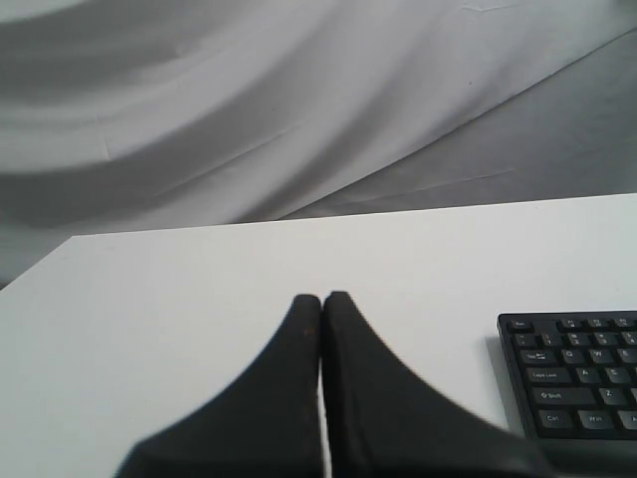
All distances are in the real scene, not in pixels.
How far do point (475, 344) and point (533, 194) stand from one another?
2.597 feet

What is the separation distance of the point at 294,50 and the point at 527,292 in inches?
27.48

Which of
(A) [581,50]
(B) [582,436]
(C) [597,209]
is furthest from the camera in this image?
(A) [581,50]

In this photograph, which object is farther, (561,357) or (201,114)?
(201,114)

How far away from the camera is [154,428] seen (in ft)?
1.244

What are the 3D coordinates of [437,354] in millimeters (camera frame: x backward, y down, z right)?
(-407, 113, 100)

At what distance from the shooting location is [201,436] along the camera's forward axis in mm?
62

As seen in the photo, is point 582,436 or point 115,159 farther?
point 115,159

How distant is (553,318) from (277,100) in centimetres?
76.4

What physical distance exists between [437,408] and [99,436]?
0.388 meters

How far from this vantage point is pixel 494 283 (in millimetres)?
484

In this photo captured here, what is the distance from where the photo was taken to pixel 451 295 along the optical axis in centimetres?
47.5

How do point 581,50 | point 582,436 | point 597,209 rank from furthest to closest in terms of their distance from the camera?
point 581,50, point 597,209, point 582,436

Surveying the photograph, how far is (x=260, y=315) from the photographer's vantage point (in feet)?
1.627

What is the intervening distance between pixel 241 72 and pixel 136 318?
24.62 inches

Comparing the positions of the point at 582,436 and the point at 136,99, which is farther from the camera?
the point at 136,99

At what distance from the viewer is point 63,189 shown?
109.3 cm

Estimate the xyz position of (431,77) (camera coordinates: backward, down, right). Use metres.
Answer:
(-1.003, -0.285, 0.234)

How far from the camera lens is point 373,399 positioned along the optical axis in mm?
73

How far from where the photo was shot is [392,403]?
0.072 metres

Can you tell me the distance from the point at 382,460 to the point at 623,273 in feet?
1.658

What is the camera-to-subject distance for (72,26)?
932 millimetres

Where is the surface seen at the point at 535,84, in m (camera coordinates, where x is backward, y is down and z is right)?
(-1.000, -0.268, 0.444)
